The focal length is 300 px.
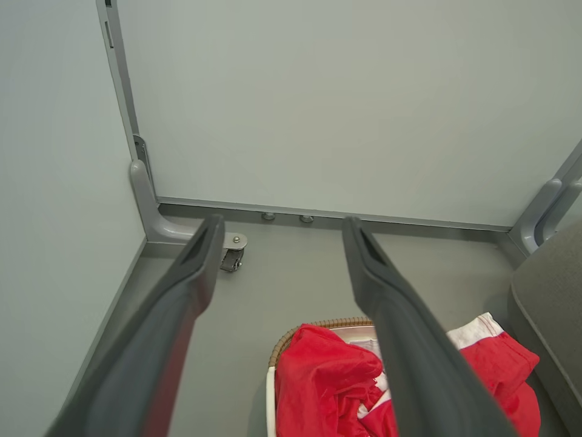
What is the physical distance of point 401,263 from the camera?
75.8 centimetres

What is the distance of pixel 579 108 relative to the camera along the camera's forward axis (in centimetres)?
60.1

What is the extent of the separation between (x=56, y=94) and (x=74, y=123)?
0.043m

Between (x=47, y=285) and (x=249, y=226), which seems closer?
(x=47, y=285)

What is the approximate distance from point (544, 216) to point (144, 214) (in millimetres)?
974

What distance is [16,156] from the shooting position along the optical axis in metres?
0.257

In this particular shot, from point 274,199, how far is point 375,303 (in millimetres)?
648

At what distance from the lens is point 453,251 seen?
0.819 m

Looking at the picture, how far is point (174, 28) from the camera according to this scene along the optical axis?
1.541ft

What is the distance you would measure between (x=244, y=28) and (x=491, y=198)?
0.691 meters

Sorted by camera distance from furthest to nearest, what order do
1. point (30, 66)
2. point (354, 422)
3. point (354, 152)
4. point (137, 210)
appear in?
1. point (354, 152)
2. point (137, 210)
3. point (354, 422)
4. point (30, 66)

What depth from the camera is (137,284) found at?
61.0 cm

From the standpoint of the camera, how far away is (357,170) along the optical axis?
67.9 centimetres

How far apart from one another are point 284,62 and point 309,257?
1.433 feet

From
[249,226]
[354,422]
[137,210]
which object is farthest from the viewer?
[249,226]

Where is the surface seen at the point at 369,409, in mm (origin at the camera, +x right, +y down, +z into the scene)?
(103, 251, 395)

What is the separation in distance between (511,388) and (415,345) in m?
0.415

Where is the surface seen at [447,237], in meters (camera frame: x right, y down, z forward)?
(0.443, 0.051, 0.858)

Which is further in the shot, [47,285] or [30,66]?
[47,285]

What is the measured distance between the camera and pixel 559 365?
0.475m

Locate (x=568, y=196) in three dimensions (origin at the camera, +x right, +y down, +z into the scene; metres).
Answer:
(0.692, -0.055, 0.742)

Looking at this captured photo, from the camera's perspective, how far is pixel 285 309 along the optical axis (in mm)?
618

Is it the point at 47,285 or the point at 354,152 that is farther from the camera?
the point at 354,152
